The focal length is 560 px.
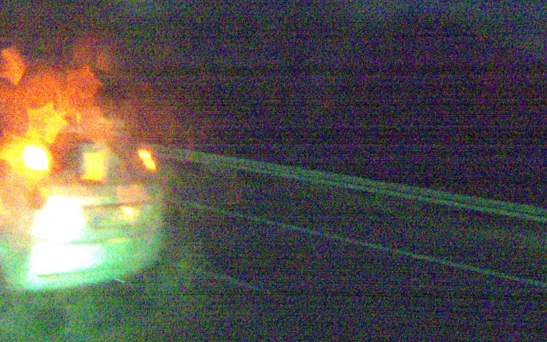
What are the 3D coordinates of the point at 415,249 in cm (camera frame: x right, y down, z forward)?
(223, 118, 916)

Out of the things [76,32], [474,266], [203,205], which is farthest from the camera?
[76,32]

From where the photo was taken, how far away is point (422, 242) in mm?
10148

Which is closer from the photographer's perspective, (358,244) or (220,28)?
(358,244)

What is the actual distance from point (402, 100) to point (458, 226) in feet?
22.7

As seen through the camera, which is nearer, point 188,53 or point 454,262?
point 454,262

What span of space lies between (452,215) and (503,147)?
3727 mm

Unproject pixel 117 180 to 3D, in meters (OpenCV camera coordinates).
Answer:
(-0.94, 0.06, 3.28)

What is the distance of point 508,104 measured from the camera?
62.1ft

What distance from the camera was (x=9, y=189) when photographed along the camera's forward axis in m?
3.59

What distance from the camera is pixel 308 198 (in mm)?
14200

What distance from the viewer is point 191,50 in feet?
72.4

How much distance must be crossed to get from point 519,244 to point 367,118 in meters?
7.42

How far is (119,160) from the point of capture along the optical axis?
3.32 m

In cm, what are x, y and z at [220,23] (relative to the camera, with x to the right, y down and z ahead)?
(-190, -510, 1957)

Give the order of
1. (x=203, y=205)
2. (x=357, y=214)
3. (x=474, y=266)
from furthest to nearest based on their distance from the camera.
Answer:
(x=357, y=214) → (x=474, y=266) → (x=203, y=205)

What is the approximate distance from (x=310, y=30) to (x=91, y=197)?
54.6 ft

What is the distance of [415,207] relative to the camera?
46.8ft

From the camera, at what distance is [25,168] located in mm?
3847

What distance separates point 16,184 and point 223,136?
18317mm

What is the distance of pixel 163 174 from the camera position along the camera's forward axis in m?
3.32

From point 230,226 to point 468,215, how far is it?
27.0 feet

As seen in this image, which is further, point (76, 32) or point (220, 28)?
point (76, 32)
